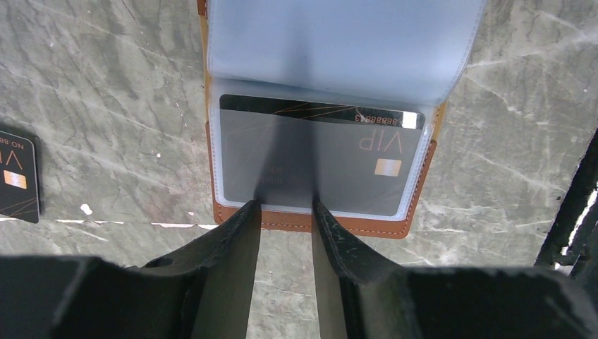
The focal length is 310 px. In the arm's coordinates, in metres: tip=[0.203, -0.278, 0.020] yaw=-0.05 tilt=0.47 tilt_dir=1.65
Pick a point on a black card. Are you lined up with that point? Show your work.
Black card: at (19, 195)
Where the gripper would land: (286, 205)
Offset right in the picture ≈ -0.146 m
Offset up in the picture ≈ -0.003 m
Picture right, in the arm's axes = (cos(yaw), sin(yaw)) = (cos(-0.05), sin(-0.05)) = (0.999, -0.050)
Picture up, in the arm's axes = (-sin(yaw), cos(yaw)) = (0.050, 0.999)
Move = offset right × picture right + offset up × picture up = -0.146 × (0.999, -0.050) + (-0.003) × (0.050, 0.999) = (-0.146, 0.004) m
New position = tip + move = (0.203, -0.278) + (-0.146, 0.004) = (0.057, -0.274) m
Distance to move = √((-0.146)² + 0.004²) = 0.146 m
Lined up (within 0.02 m)? 0.146 ≥ 0.02, so no
